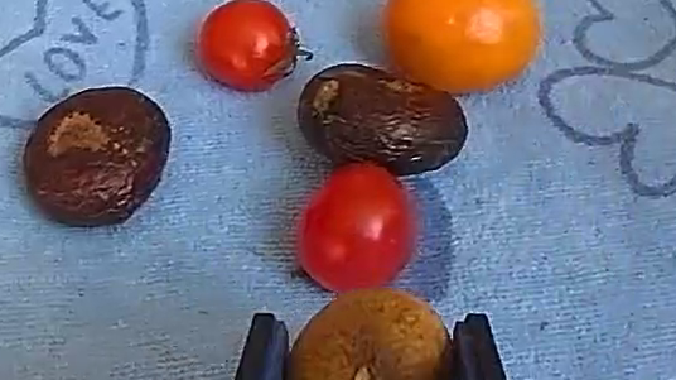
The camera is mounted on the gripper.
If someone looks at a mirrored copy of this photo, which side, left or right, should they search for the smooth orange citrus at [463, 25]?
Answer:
Left.
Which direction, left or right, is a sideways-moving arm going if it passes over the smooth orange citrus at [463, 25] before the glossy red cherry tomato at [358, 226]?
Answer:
Left.
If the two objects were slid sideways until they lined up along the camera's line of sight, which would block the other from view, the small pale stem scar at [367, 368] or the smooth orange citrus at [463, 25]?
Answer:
The small pale stem scar.
